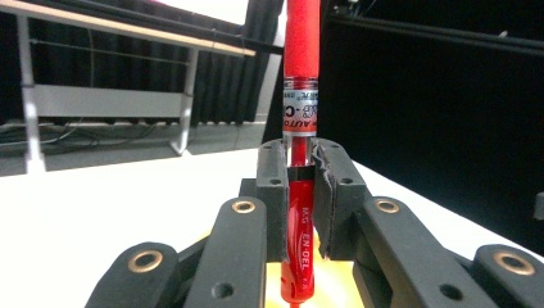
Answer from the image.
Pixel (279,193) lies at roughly 7.7 cm from the camera.
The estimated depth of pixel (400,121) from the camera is 104.8 cm.
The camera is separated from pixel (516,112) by 80.2 cm.
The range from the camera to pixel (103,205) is 27.7 cm.
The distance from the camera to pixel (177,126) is 222.3 cm.
